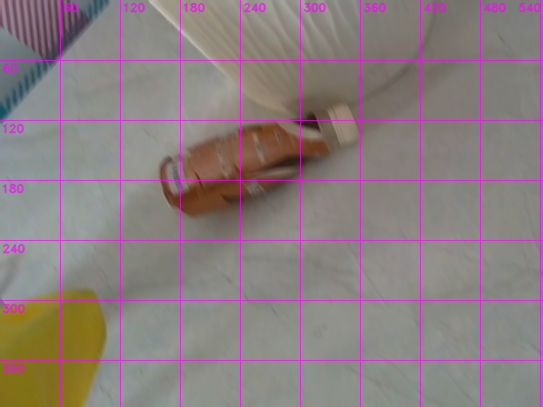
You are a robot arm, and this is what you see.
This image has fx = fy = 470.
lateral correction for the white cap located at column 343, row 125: 0.012 m to the right
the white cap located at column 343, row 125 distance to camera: 0.380 m
